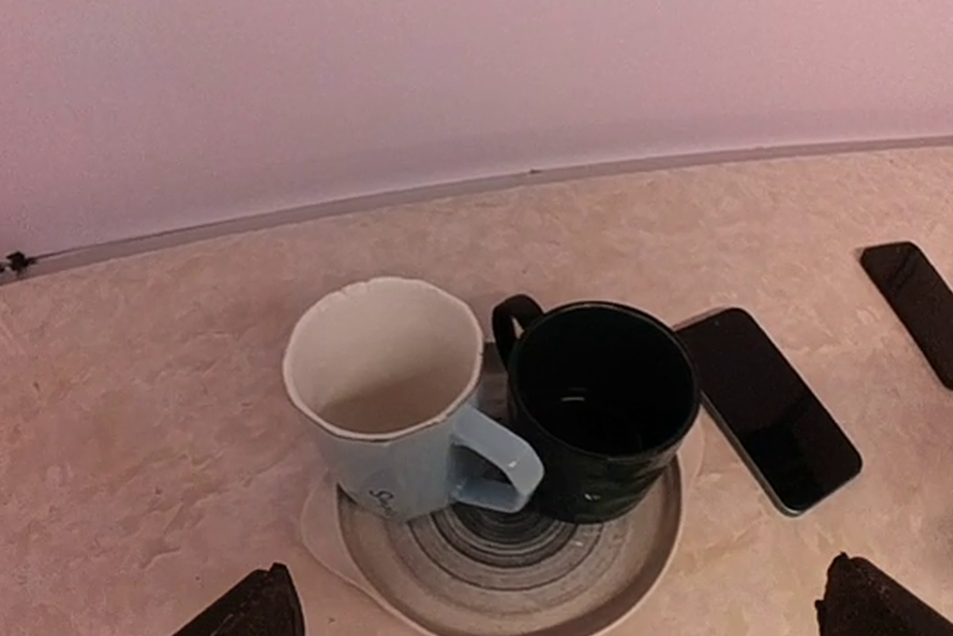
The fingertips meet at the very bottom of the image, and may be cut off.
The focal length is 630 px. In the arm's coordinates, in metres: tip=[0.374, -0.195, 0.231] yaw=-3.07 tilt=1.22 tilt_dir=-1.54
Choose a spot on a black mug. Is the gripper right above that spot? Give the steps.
Black mug: pixel (602, 378)
Where the gripper would land: below the picture
Gap right in the picture ≈ 0.043 m
Gap up in the picture ≈ 0.170 m
Picture right, in the arm's axes = (cos(yaw), sin(yaw)) = (cos(-3.07), sin(-3.07)) = (-0.997, -0.072)
Picture up, in the arm's axes = (-sin(yaw), cos(yaw)) = (0.072, -0.997)
Move = gap right * picture right + gap up * picture up = 0.043 * (-0.997, -0.072) + 0.170 * (0.072, -0.997) = (-0.031, -0.173) m
Goal = tip + move = (0.374, -0.195) + (-0.031, -0.173) = (0.343, -0.368) m
Length of the move = sqrt((-0.031)^2 + (-0.173)^2) = 0.176 m
Lined up (within 0.02 m)? 0.176 >= 0.02, so no
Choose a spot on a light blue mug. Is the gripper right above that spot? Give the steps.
Light blue mug: pixel (382, 357)
Where the gripper would land: below the picture
Gap right in the picture ≈ -0.067 m
Gap up in the picture ≈ 0.153 m
Picture right, in the arm's axes = (cos(yaw), sin(yaw)) = (cos(-3.07), sin(-3.07)) = (-0.997, -0.072)
Picture up, in the arm's axes = (-sin(yaw), cos(yaw)) = (0.072, -0.997)
Move = gap right * picture right + gap up * picture up = -0.067 * (-0.997, -0.072) + 0.153 * (0.072, -0.997) = (0.078, -0.148) m
Goal = tip + move = (0.374, -0.195) + (0.078, -0.148) = (0.452, -0.343) m
Length of the move = sqrt(0.078^2 + (-0.148)^2) = 0.167 m
Lined up (within 0.02 m)? 0.167 >= 0.02, so no
